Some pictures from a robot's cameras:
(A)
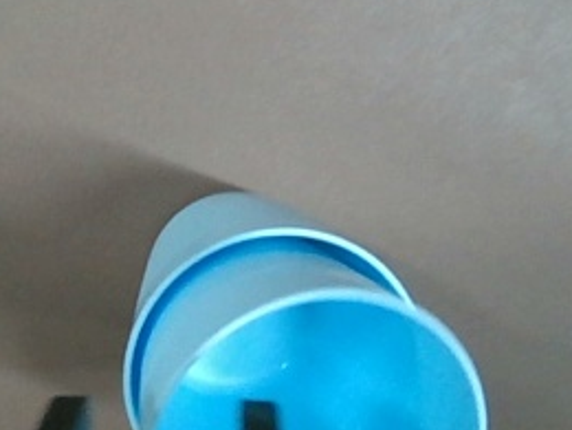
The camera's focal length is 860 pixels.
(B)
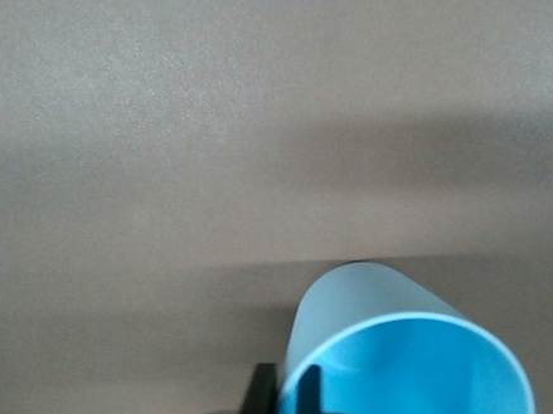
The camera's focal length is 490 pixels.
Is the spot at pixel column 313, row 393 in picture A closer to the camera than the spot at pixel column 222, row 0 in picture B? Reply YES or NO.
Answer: NO
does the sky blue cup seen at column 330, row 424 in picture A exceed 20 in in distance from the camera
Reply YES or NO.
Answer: NO
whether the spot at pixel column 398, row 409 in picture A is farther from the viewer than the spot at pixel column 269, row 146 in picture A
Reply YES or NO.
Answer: NO
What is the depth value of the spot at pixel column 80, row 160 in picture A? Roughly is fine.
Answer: 11 in
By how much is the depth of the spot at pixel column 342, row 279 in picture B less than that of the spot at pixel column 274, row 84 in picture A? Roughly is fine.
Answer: 4 in
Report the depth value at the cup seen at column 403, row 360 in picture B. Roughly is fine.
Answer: 8 in
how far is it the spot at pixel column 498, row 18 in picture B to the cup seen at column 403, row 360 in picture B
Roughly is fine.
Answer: 6 in
